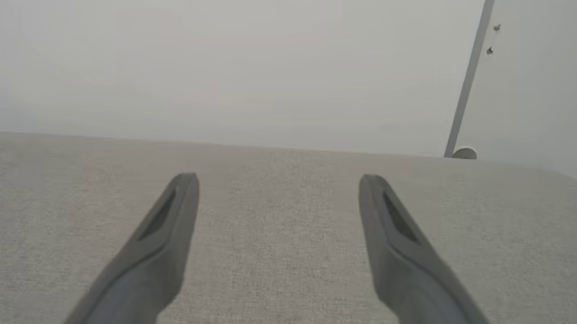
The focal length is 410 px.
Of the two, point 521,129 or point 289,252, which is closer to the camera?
point 289,252

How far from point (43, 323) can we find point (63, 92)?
484 mm

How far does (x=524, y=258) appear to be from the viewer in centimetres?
36.7

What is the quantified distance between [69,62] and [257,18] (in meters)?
0.31

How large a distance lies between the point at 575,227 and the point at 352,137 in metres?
0.34

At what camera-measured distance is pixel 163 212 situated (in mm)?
95

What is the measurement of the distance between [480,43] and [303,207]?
1.468ft

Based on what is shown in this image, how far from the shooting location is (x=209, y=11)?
0.58 m

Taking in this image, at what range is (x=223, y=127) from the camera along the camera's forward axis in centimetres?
68.2

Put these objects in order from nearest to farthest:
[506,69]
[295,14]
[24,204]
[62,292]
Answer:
[62,292], [24,204], [295,14], [506,69]

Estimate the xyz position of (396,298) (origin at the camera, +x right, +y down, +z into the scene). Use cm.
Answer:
(2.2, 2.7, 8.7)

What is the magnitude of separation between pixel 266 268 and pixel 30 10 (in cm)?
55.3

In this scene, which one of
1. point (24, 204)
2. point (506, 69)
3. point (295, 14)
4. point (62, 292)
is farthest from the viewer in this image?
point (506, 69)

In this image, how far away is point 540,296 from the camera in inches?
13.10

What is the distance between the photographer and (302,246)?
0.35 m

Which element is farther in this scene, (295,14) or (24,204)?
(295,14)

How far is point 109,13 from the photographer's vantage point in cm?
58.8

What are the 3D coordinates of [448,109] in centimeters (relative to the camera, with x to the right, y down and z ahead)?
(25.3, -8.4, 65.4)

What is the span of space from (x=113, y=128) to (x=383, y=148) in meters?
0.46

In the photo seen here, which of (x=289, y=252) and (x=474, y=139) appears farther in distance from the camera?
(x=474, y=139)

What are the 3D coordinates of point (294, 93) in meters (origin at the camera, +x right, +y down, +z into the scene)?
(0.010, -0.108, 0.647)

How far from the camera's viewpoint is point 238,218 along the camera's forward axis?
376mm

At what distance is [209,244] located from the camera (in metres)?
0.35
